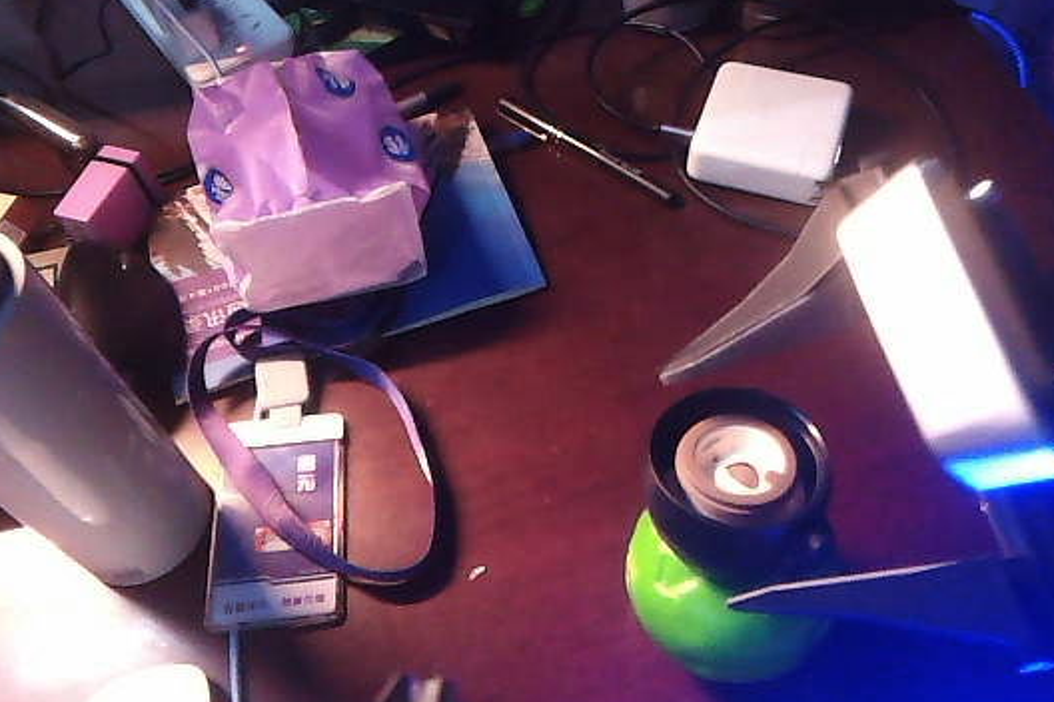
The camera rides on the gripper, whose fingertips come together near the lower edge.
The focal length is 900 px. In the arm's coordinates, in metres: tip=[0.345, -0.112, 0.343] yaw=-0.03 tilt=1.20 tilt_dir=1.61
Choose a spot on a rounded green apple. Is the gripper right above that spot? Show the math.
Rounded green apple: pixel (703, 603)
Spot straight below the gripper: below the image
Error right in the image ≈ 0.045 m
Error up in the image ≈ 0.101 m
Image right, in the arm's axes = (cos(yaw), sin(yaw)) = (cos(-0.03), sin(-0.03)) = (1.000, -0.030)
Image up, in the arm's axes = (-sin(yaw), cos(yaw)) = (0.030, 1.000)
Move = error right × image right + error up × image up = 0.045 × (1.000, -0.030) + 0.101 × (0.030, 1.000) = (0.048, 0.100) m
New position = tip + move = (0.345, -0.112) + (0.048, 0.100) = (0.393, -0.012) m
Length of the move = √(0.048² + 0.100²) = 0.111 m
Lined up (within 0.02 m)? 0.111 ≥ 0.02, so no
